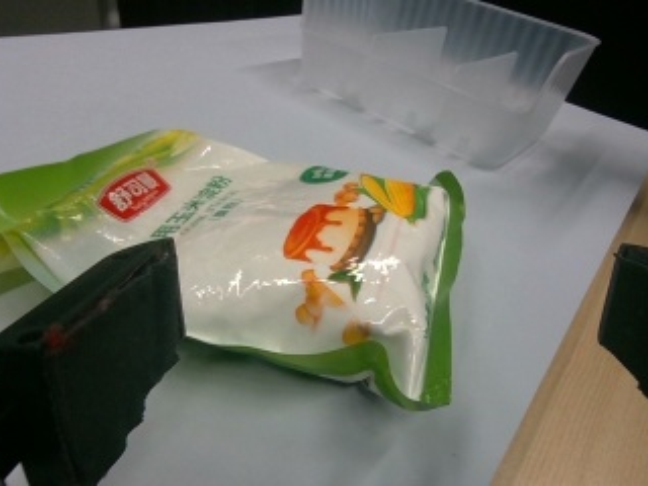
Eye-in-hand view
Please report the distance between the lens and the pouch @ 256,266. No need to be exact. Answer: It's roughly 17 centimeters from the lens.
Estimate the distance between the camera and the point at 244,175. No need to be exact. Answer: Depth: 24 centimeters.
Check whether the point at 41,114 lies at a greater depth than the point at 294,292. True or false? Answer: true
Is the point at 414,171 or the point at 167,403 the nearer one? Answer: the point at 167,403
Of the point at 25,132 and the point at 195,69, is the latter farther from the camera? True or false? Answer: true
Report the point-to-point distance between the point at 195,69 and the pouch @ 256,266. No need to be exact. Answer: Around 32 centimeters.
